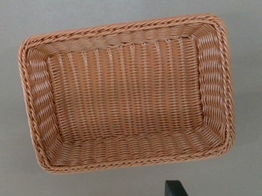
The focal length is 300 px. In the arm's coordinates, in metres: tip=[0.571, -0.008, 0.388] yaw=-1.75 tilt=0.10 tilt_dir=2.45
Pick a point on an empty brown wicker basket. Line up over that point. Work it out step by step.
Empty brown wicker basket: at (217, 81)
Going straight down, the gripper lands at: (101, 71)
Error right in the image ≈ 0.199 m
Error up in the image ≈ -0.012 m
Image right, in the arm's axes = (cos(yaw), sin(yaw)) = (cos(-1.75), sin(-1.75)) = (-0.178, -0.984)
Image up, in the arm's axes = (-sin(yaw), cos(yaw)) = (0.984, -0.178)
Move = error right × image right + error up × image up = 0.199 × (-0.178, -0.984) + (-0.012) × (0.984, -0.178) = (-0.047, -0.194) m
Target = tip + move = (0.571, -0.008) + (-0.047, -0.194) = (0.524, -0.202) m
Distance to move = √((-0.047)² + (-0.194)²) = 0.200 m
Lined up to begin with (within 0.02 m)? 0.200 ≥ 0.02, so no
